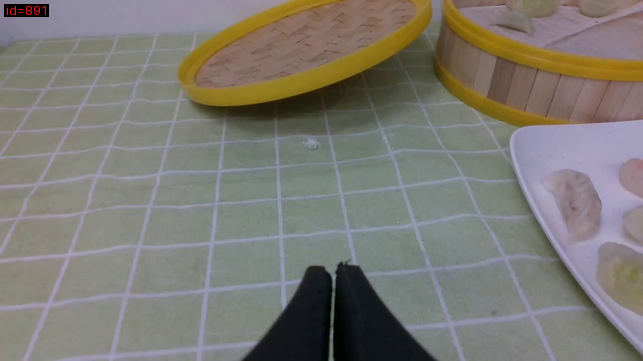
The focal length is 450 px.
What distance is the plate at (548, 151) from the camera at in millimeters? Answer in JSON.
{"value_mm": 362}
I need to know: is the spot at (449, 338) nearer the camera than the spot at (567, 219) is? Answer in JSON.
{"value": true}
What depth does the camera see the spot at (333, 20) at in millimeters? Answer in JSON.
{"value_mm": 517}
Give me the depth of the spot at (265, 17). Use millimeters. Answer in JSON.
{"value_mm": 551}
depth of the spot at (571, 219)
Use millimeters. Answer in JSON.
{"value_mm": 303}
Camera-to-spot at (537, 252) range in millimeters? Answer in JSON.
{"value_mm": 299}
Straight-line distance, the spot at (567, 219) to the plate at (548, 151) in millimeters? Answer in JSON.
{"value_mm": 76}
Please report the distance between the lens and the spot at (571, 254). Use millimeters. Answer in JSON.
{"value_mm": 292}
